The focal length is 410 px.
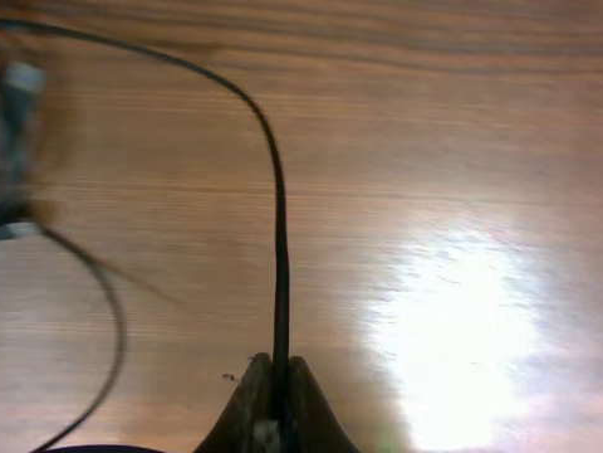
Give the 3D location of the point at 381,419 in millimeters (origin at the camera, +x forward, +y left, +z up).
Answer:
(307, -59, -144)

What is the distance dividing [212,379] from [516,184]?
237 mm

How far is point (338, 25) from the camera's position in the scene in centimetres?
21.3

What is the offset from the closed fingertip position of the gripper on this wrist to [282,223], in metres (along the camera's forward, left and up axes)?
(0.154, 0.008, 0.036)

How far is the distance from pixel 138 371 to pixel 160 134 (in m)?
0.168

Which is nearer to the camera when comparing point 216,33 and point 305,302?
point 216,33

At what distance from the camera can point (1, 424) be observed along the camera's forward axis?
0.293 m

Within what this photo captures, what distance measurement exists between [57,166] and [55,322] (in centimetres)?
10.8

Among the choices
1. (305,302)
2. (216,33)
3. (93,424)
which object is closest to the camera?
(216,33)

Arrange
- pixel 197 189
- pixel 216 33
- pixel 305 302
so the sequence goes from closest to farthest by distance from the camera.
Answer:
pixel 216 33 → pixel 197 189 → pixel 305 302

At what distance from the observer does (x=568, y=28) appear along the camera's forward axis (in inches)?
8.65

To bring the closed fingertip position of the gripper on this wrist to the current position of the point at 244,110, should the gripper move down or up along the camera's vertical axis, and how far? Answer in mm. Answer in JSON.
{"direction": "up", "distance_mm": 99}

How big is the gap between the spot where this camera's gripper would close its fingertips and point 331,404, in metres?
0.228

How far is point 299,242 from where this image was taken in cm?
25.4

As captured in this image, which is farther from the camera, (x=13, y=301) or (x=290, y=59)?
(x=13, y=301)

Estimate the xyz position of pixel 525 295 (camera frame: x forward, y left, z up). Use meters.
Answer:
(0.275, -0.148, -0.045)

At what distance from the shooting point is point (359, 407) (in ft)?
0.990

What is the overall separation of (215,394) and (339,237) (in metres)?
0.148

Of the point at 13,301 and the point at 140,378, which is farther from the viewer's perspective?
the point at 140,378

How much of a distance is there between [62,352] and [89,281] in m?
0.063

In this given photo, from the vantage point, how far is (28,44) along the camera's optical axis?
0.207 meters

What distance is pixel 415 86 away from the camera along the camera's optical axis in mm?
226

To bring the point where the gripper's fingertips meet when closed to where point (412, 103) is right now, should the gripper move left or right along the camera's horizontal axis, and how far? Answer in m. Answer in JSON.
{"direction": "right", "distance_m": 0.066}

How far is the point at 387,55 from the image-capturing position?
0.720ft

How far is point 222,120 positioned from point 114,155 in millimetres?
66

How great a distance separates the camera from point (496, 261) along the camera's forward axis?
265 mm

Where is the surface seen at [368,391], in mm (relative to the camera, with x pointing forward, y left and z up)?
(297, -48, -120)
